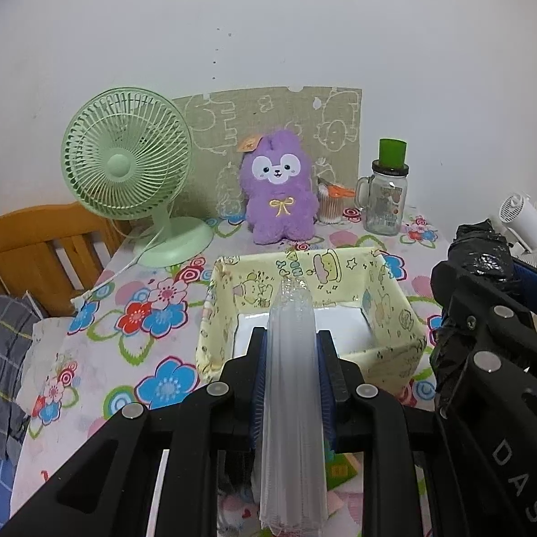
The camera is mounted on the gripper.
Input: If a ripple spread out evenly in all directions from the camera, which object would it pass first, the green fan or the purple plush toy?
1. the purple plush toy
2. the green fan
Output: 2
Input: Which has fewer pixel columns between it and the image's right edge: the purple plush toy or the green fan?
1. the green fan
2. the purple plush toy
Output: 2
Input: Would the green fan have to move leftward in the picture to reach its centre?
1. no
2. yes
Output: 1
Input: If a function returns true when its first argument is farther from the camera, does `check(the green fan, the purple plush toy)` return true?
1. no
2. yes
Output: 1
